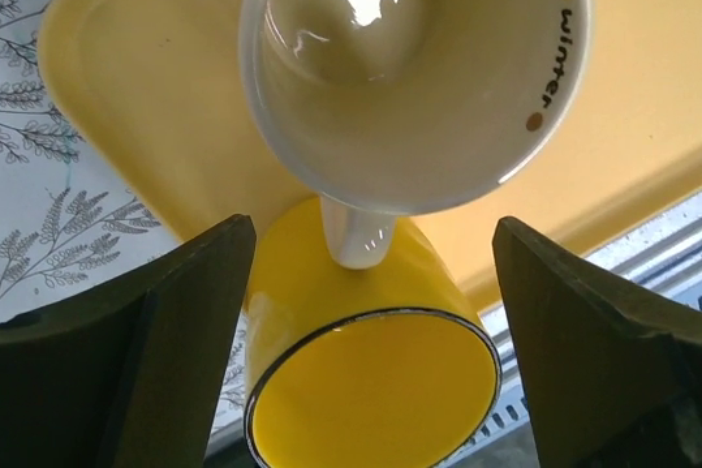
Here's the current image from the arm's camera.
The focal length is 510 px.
(1) Judging by the image, which way, down or up, should the yellow tray seen at [696, 38] go to reach the yellow cup seen at [369, 365]?
Solution: down
(2) To get to the yellow cup seen at [369, 365] in this view, which way must the yellow tray seen at [696, 38] slide, left or right?
Solution: left
(3) If we want the gripper closer to the cream cup seen at [416, 25], do we nudge it right or left?
Solution: right
(4) Considering only the image's vertical axis, to reach the yellow cup seen at [369, 365], which way does the cream cup seen at [416, 25] need to move?
Solution: down
